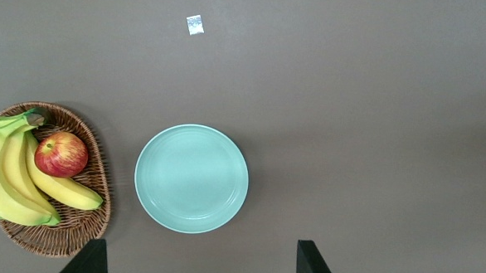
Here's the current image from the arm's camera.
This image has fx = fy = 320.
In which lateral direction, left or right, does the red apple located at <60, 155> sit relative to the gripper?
Left
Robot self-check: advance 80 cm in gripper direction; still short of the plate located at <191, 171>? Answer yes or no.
No
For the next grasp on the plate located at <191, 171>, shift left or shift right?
Left
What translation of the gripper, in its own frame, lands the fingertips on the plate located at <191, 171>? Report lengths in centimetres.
Left 4.7 cm, down 5.6 cm, forward 41.2 cm
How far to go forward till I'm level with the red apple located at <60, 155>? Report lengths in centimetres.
Roughly 33.5 cm
